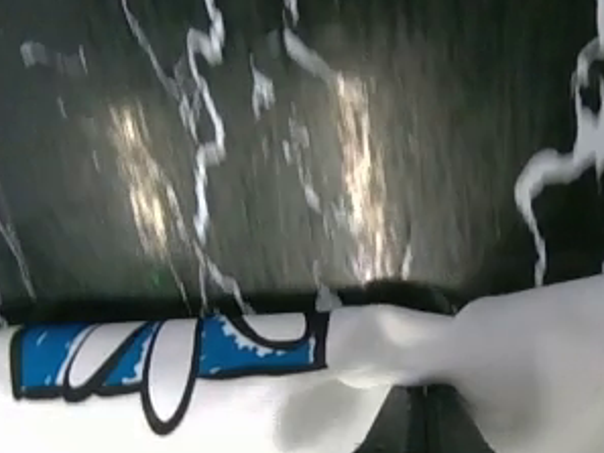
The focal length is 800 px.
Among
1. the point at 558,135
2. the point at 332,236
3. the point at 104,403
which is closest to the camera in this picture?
the point at 558,135

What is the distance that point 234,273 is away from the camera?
0.517 ft

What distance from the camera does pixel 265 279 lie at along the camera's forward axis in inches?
6.12

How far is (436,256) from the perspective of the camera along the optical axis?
0.140 meters

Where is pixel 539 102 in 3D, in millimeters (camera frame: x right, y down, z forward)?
(37, -20, 123)

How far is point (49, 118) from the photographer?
16.1 cm

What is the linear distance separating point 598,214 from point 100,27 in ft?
0.301

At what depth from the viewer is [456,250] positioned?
0.452 ft

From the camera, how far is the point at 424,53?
5.04 inches

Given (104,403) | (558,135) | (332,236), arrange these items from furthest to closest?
1. (104,403)
2. (332,236)
3. (558,135)

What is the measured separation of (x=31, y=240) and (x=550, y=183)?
10.7 cm

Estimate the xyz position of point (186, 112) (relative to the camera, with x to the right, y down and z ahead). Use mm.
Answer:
(-20, -20, 149)

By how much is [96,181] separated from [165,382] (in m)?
0.041

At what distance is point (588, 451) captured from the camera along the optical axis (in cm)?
13.1

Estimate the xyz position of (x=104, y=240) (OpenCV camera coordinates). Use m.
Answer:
(-0.038, 0.003, 0.167)

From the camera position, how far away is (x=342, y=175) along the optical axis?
14.1cm

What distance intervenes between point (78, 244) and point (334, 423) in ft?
0.209

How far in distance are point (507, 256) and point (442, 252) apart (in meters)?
0.012

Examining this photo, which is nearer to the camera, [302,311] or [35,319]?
[302,311]

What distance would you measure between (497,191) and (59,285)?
0.313ft

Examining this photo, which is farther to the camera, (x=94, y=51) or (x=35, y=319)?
(x=35, y=319)

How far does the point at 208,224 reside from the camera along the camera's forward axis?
0.156 m

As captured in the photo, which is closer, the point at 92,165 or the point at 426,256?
the point at 426,256
